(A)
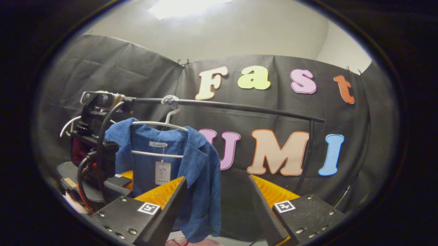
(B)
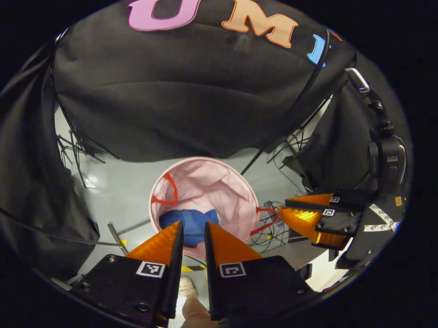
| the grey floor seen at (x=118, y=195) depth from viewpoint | 885 mm |
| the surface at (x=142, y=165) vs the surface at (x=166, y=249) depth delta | 924 mm |
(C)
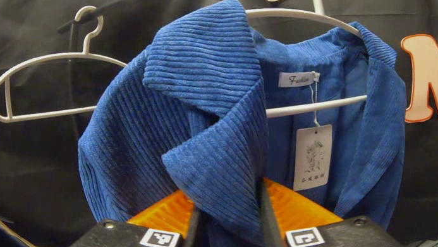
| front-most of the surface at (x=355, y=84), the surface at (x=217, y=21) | The surface at (x=217, y=21) |
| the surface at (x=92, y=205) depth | 130 mm |
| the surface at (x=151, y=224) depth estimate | 86 mm |
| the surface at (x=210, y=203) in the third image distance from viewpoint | 103 mm |
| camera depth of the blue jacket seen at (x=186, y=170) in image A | 322 mm |
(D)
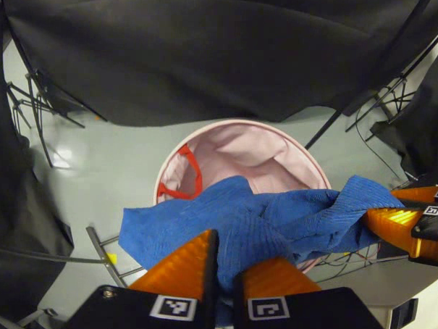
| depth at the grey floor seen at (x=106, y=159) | 1036 mm |
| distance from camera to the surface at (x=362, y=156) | 1173 mm |
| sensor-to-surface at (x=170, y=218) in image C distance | 93 mm |
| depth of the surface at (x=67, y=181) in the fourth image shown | 1005 mm |
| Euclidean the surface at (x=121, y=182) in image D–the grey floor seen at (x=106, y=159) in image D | 156 mm |
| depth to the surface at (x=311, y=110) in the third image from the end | 645 mm |
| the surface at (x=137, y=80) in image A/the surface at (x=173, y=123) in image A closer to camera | The surface at (x=137, y=80) in image A |
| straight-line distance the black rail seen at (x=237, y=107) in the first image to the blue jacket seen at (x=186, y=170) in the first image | 267 mm |
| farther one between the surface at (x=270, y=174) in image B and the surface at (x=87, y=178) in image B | The surface at (x=270, y=174) in image B |
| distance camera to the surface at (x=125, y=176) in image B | 951 mm |
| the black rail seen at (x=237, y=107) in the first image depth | 339 mm |
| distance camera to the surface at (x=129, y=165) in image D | 1037 mm |
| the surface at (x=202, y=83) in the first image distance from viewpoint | 1033 mm |
